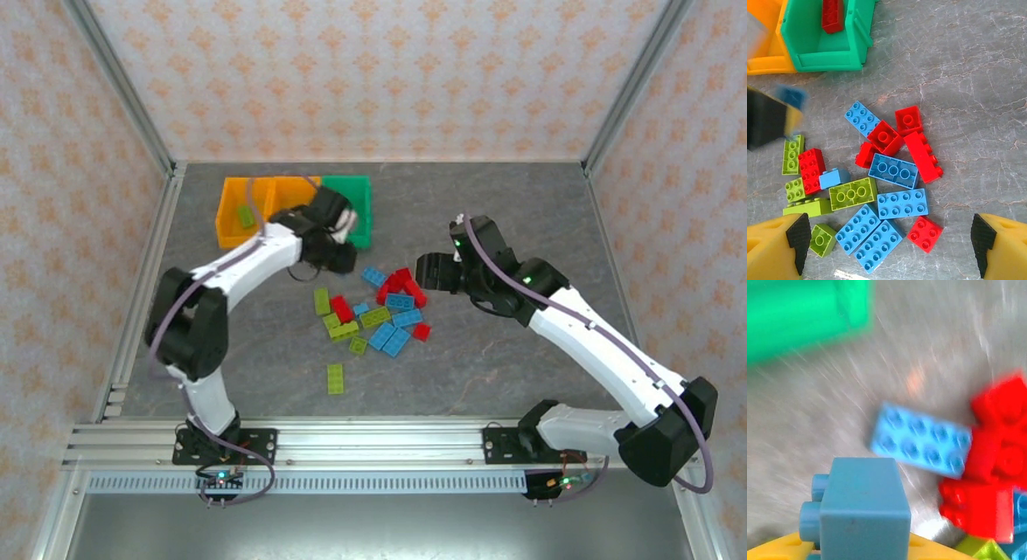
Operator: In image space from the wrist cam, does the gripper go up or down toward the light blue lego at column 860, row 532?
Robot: up
